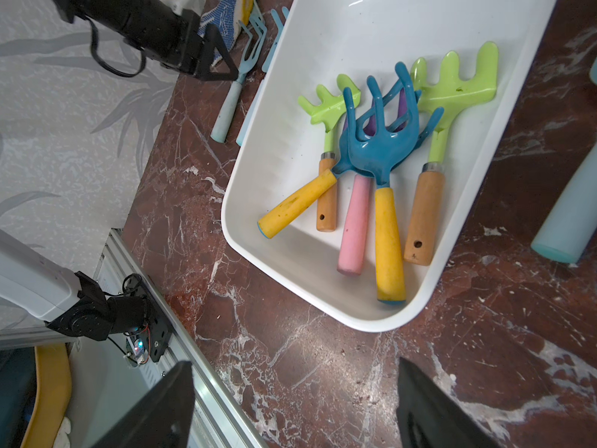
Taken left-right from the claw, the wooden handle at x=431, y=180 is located 12.5 centimeters to the right.
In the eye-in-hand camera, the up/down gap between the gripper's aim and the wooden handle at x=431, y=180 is 2.1 centimeters up.
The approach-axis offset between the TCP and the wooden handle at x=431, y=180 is 16.1 centimeters.
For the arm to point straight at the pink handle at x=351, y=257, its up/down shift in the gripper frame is 5.3 centimeters down.
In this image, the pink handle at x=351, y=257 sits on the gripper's right.
